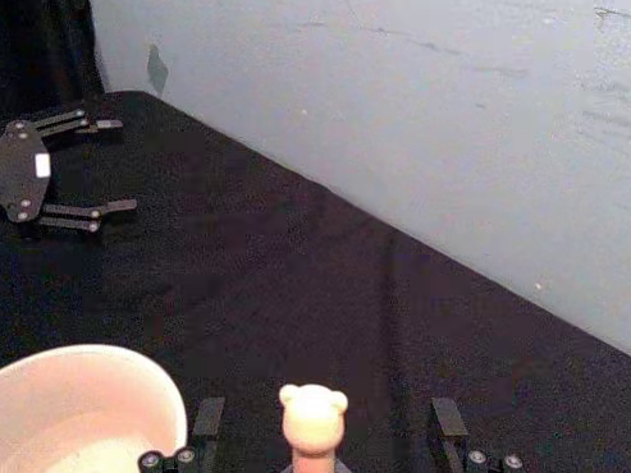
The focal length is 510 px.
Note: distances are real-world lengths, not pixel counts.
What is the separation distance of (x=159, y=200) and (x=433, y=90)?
312mm

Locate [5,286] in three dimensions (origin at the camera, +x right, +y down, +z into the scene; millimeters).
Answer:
(-276, 45, 438)

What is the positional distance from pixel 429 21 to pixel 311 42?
0.464 ft

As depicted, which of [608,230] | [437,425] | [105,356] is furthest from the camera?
[608,230]

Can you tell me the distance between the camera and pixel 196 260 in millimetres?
471

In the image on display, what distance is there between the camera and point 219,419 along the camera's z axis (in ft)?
0.481

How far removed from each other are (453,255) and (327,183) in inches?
6.73

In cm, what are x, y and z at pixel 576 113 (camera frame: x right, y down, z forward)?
(17.5, -8.3, 34.2)

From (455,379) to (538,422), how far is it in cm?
5.9

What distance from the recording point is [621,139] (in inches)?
12.94

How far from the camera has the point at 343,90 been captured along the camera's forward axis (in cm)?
49.7

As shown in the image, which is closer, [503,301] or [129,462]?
[129,462]

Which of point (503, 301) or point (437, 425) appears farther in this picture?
point (503, 301)

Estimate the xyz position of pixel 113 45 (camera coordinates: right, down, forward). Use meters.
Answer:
(-0.341, -0.323, 0.849)

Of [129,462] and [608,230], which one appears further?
[608,230]

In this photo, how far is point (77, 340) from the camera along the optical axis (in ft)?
1.269

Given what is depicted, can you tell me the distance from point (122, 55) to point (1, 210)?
61.0cm

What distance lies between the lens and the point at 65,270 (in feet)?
1.500

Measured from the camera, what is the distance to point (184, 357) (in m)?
0.374

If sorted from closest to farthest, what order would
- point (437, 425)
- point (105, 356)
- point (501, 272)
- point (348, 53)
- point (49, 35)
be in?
point (437, 425), point (105, 356), point (501, 272), point (348, 53), point (49, 35)

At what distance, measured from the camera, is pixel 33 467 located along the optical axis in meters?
0.278

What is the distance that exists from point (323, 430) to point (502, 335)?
0.281 m

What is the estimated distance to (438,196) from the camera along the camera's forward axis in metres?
0.461
